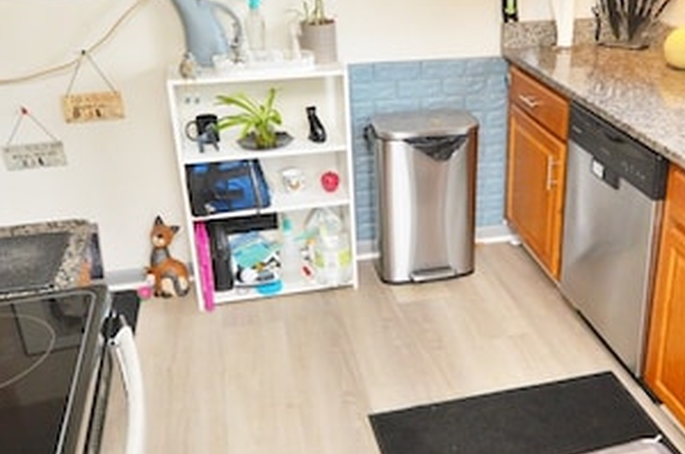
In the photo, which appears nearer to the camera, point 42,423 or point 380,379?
point 42,423

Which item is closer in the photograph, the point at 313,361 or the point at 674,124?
the point at 674,124

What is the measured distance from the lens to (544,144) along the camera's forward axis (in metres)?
2.92

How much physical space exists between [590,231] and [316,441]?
3.72ft

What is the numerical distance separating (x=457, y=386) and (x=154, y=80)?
1624mm

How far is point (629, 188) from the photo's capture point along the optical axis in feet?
7.40

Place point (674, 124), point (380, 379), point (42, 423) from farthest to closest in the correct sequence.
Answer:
point (380, 379), point (674, 124), point (42, 423)

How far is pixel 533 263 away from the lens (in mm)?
3322

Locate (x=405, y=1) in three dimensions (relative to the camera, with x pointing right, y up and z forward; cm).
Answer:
(26, 91, 310)

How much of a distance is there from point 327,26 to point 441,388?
1422mm

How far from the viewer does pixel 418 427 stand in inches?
94.4

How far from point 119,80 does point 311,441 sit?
1.56m

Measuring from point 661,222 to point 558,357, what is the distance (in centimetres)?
74

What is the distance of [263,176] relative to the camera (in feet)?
10.4

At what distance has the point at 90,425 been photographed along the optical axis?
1095mm

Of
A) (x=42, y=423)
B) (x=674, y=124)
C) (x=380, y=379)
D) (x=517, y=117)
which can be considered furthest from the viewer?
(x=517, y=117)

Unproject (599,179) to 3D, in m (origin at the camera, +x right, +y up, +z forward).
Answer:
(0.84, 0.16, 2.44)

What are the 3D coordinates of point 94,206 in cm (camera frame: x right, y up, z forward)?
(-96, 8, 323)

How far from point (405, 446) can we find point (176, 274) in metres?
1.34

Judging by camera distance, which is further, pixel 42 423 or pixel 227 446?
pixel 227 446

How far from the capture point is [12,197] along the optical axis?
10.4 ft

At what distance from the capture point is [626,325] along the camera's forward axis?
2.42m

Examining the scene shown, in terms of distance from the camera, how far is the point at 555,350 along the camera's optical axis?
8.92 ft
